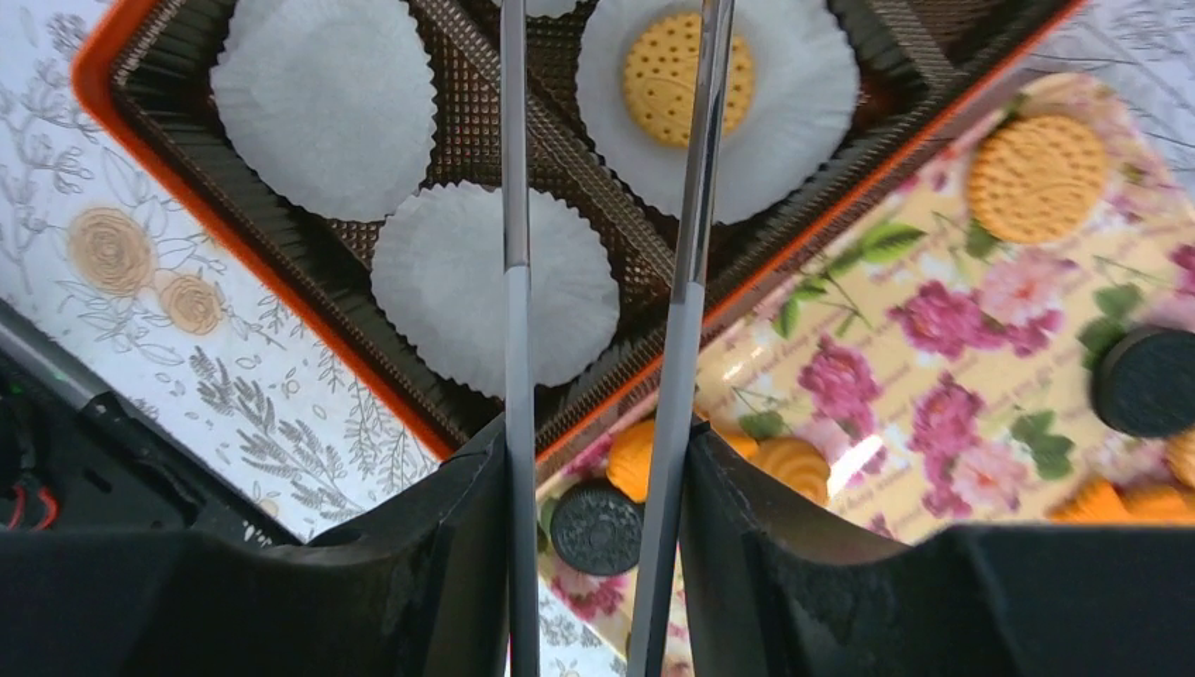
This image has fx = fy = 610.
Distance between the flowered tray near (906, 358) and the black cookie near (595, 515) please
I need it in inches. Number only. 5.9
To pick up the golden cookie near (1039, 168), how wide is it across? I need it in inches. Number only. 2.0
what is distance of the golden cookie near (1039, 168) to the camera
I need it in inches. Number only. 8.9
Judging from the image, how far is the golden cookie near (1039, 168) from the orange cookie near (789, 459)? I need it in inches. Number only. 5.7
